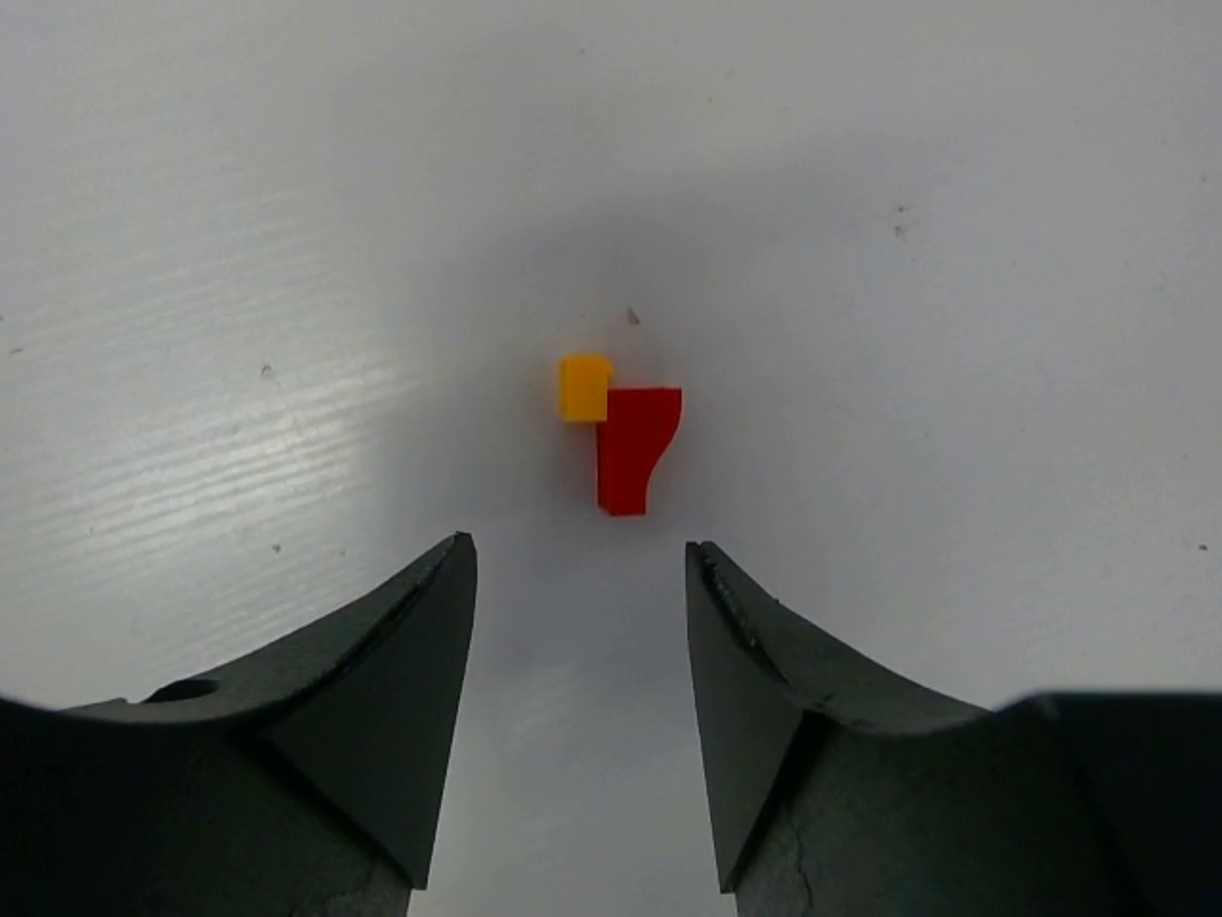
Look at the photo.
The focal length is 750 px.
Operator: What's the grasp width for the small orange lego at pixel 583,388? Use centimeters. Round it. Format: JSON
Robot: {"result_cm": 1}
Operator: How far off is the red lego at pixel 638,447 from the small orange lego at pixel 583,388? Use centimeters. Round it. Format: JSON
Robot: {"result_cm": 2}
